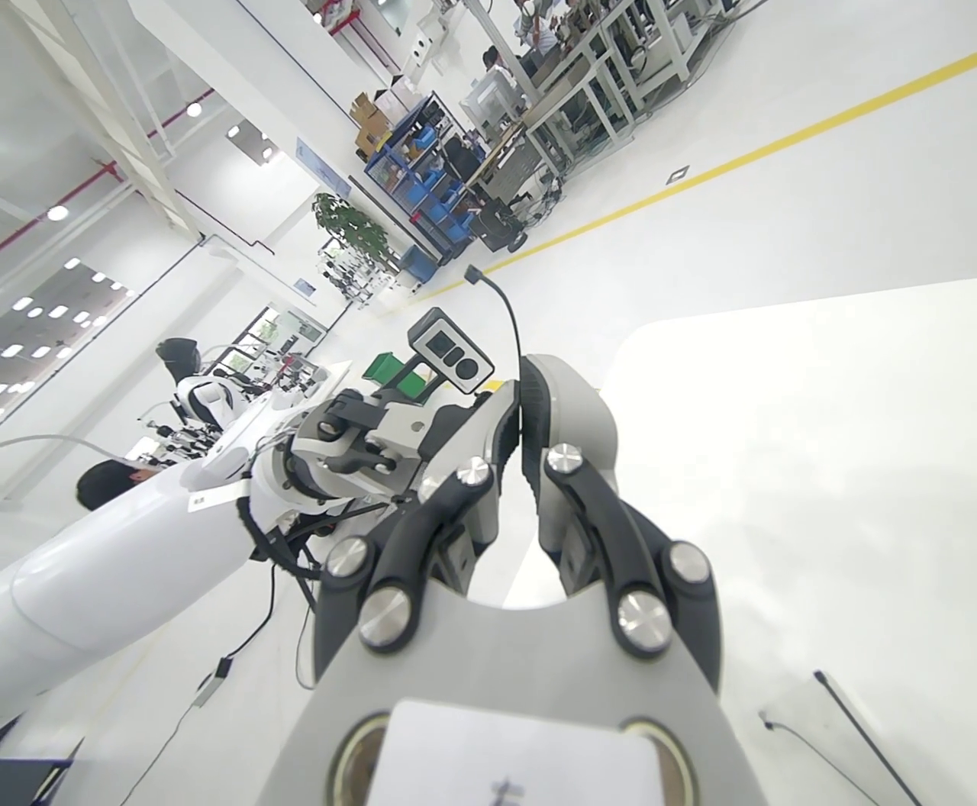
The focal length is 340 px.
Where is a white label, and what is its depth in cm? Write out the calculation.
Location: (443, 754)
Opposite edges: (381, 752), (656, 752)
Span in pixels = 656 − 381 = 275 px
Physical span ≈ 3.5 cm
Depth = focal length × physical span ÷ span in pixels = 340 × 3.5 ÷ 275 = 4.3 cm
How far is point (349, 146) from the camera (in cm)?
408.1
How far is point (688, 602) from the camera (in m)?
0.060
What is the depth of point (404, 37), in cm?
498.8
